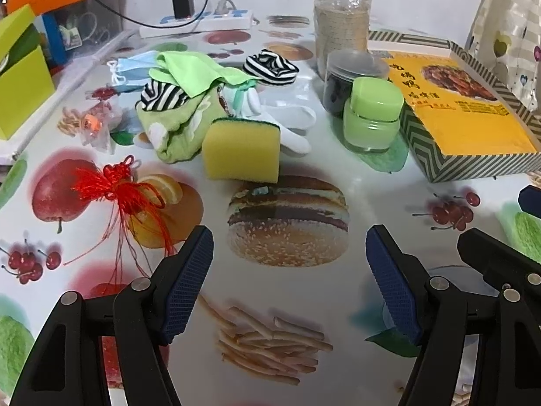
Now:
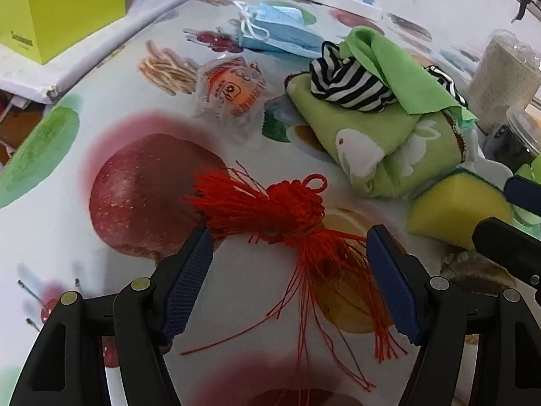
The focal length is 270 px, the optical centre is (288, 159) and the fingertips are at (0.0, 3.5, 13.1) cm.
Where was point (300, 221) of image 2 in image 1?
[114, 181]
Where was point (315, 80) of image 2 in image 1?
[143, 100]
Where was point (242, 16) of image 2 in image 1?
[111, 72]
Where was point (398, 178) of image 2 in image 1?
[188, 143]
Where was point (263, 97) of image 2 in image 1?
[108, 121]
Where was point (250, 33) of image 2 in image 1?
[116, 82]
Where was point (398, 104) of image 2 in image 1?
[187, 94]
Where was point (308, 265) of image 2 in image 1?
[125, 208]
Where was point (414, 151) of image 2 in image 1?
[195, 121]
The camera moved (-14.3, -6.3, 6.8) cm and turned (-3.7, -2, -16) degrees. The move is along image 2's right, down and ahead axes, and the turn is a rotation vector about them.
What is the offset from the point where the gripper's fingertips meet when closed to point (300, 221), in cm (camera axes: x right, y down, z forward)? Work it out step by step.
Same point in image 1: (114, 181)
Lens distortion: too large to triangulate
Depth by eye ≈ 12.9 cm
Right of the camera = (x - centre x) × depth / focal length = (300 - 288) × 12.9 / 270 = 0.6 cm
Down from the camera = (y - centre y) × depth / focal length = (221 - 159) × 12.9 / 270 = 3.0 cm
Offset = (right, down, depth) - fingertips = (0.6, 3.0, 12.9) - (0.0, 3.5, 13.1) = (0.6, -0.5, -0.2) cm
Is that point where the fingertips would close? yes
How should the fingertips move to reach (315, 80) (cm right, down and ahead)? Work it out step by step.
Same point in image 1: (143, 100)
Lens distortion: too large to triangulate
Depth by eye ≈ 18.9 cm
Right of the camera ≈ 2.0 cm
Down from the camera ≈ -5.7 cm
Offset = (right, down, depth) - fingertips = (2.0, -5.7, 18.9) - (0.0, 3.5, 13.1) = (2.0, -9.2, 5.8) cm
Is that point where the fingertips would close? no
